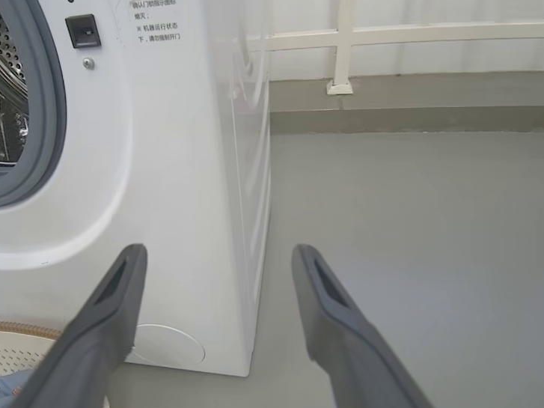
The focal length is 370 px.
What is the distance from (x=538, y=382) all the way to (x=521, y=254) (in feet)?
0.768

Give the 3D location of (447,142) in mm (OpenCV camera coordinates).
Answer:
(419, -150, 972)

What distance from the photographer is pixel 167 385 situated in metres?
0.496

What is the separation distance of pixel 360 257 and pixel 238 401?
324mm

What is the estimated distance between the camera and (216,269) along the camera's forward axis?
354mm

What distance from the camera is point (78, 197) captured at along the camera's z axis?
32.9 centimetres

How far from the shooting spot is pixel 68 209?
0.340 meters

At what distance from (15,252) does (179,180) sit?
0.253 metres

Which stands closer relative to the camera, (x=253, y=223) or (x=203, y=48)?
(x=203, y=48)

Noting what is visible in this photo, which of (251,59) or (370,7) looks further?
(370,7)

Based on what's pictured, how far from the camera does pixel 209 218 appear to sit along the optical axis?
1.026ft

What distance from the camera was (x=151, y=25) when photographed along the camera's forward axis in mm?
215

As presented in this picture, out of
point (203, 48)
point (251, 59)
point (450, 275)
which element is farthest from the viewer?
point (450, 275)

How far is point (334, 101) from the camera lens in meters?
1.027

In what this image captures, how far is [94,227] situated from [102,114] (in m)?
0.122

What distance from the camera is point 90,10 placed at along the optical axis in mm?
226

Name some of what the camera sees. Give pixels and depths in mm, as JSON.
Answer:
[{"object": "white railing", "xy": [447, 31], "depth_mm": 957}]

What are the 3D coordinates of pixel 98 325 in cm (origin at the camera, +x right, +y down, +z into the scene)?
(-3.4, 2.4, 6.9)
